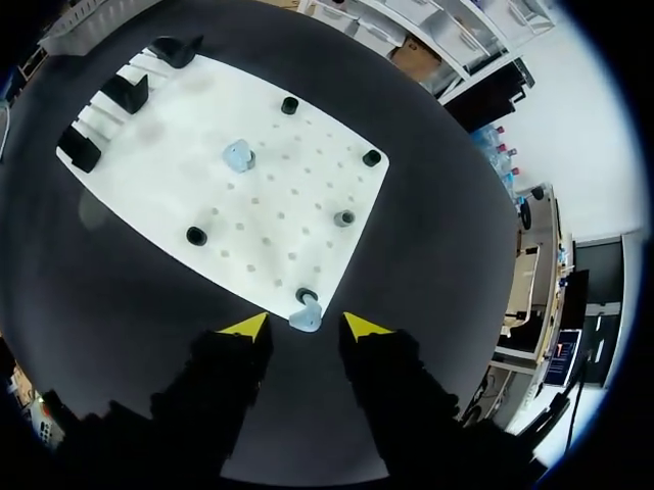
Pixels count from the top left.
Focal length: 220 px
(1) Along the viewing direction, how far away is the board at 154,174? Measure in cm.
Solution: About 11.6 cm.
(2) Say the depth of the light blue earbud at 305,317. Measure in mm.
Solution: Approximately 113 mm.
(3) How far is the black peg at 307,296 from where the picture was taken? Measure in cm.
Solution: Roughly 13.3 cm.
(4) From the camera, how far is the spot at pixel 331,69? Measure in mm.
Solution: Approximately 180 mm.
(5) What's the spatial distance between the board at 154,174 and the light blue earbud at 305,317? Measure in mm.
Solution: It's about 139 mm.
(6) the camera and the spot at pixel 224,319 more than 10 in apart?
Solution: no
